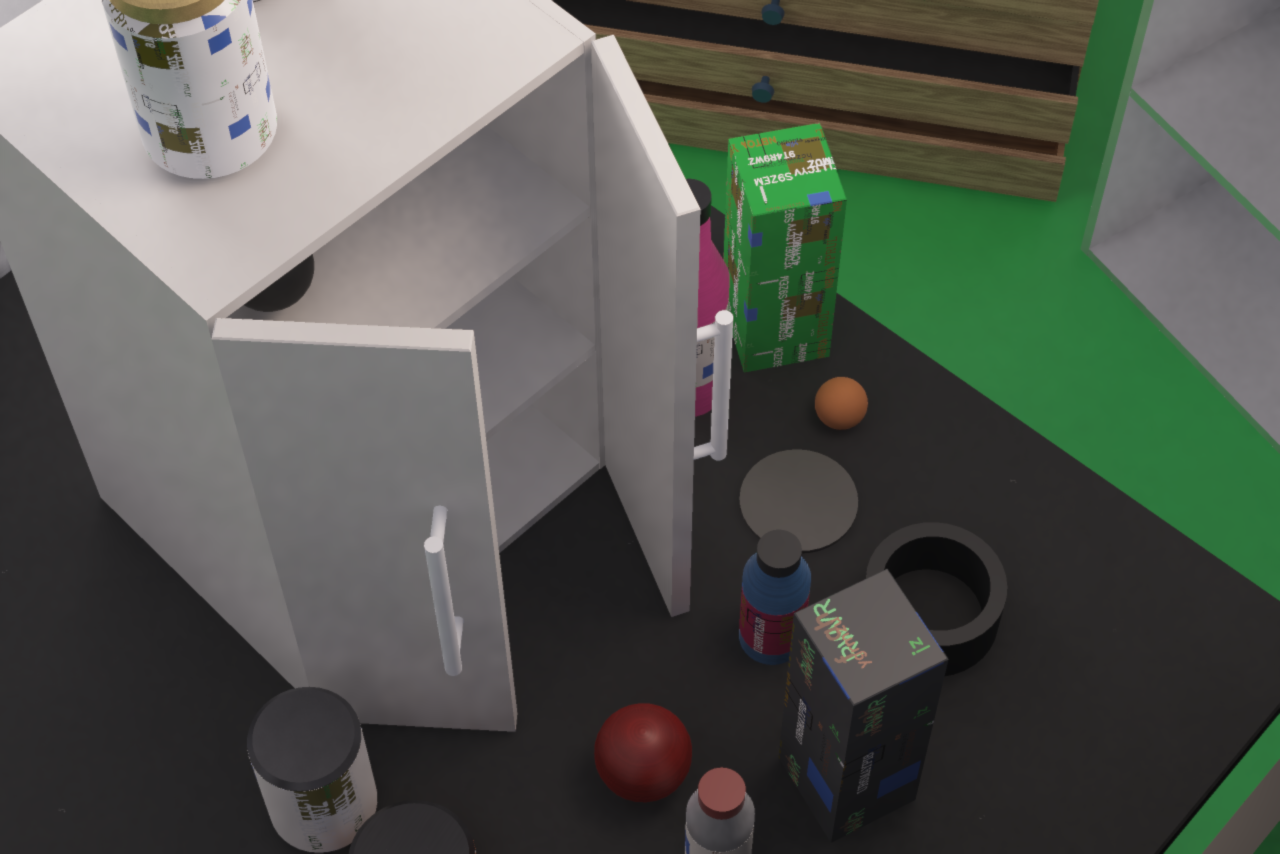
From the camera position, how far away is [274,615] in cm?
152.3

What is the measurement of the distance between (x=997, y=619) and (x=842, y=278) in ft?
3.954

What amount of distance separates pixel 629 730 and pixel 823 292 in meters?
0.376

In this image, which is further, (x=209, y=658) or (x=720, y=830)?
(x=209, y=658)

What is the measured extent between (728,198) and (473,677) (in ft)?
1.349

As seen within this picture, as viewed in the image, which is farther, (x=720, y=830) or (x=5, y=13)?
(x=5, y=13)

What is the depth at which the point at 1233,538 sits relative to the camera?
2.554 meters

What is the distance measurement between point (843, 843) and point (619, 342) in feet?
1.224

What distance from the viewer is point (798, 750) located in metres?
1.529

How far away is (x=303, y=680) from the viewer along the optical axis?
5.184 feet

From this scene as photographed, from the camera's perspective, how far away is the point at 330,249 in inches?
56.45

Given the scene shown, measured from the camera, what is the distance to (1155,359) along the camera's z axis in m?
2.687

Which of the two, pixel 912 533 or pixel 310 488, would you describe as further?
pixel 912 533

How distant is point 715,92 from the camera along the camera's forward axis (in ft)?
9.535

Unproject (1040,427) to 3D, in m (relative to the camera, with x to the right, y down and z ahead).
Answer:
(0.463, 0.001, 2.636)

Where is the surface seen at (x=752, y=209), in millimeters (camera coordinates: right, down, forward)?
(79, -153, 1601)

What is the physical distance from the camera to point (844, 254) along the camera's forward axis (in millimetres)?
2774
